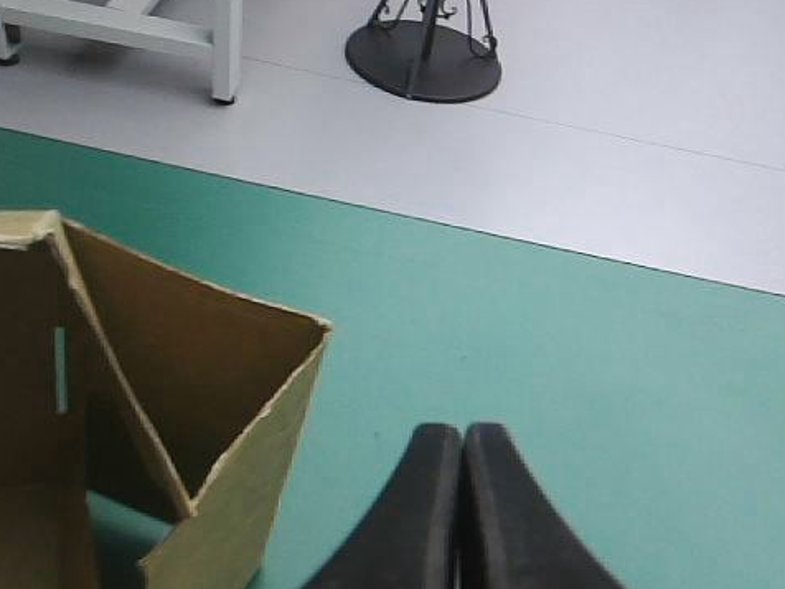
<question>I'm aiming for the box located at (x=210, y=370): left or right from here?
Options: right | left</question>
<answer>left</answer>
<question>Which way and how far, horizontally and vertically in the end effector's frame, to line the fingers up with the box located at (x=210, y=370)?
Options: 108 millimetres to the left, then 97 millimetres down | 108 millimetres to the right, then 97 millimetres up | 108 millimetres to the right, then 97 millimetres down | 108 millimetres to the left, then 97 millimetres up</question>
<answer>108 millimetres to the left, then 97 millimetres down</answer>
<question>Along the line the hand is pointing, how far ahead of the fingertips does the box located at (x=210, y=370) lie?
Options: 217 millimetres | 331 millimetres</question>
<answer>217 millimetres</answer>
